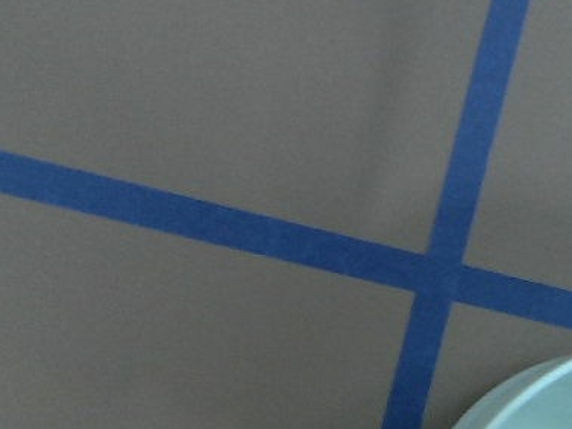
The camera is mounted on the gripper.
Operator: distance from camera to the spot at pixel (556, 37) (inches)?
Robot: 7.2 in
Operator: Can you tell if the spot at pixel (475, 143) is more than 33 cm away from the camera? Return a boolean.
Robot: False
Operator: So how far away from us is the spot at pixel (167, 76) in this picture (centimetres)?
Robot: 18.4 cm
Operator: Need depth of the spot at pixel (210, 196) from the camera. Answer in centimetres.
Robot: 18.4 cm
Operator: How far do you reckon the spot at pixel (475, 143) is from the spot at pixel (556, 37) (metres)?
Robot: 0.036 m
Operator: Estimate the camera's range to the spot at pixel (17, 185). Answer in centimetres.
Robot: 18.5 cm
